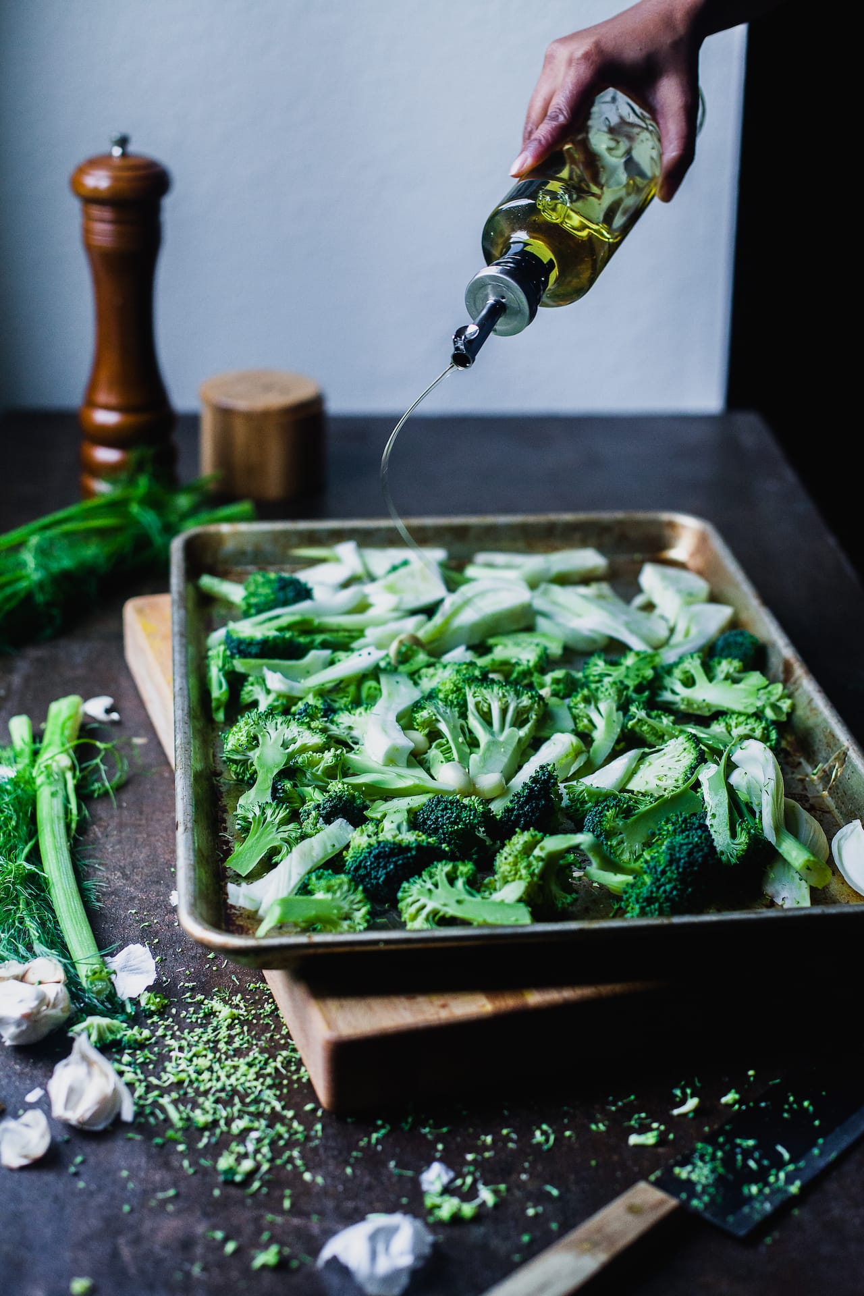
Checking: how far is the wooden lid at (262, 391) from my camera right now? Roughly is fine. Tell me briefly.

54 inches from the camera.

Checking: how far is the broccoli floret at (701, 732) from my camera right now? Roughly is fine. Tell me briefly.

38 inches from the camera.

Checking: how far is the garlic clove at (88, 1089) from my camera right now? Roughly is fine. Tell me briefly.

32 inches from the camera.

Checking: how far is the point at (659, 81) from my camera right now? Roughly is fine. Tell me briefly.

38 inches from the camera.

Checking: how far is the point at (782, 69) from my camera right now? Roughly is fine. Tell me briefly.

63 inches from the camera.

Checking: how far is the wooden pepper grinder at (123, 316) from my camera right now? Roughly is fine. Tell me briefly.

51 inches from the camera.

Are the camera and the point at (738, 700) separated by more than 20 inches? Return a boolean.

true

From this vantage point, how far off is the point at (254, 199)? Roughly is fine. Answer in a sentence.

I'd say 63 inches.

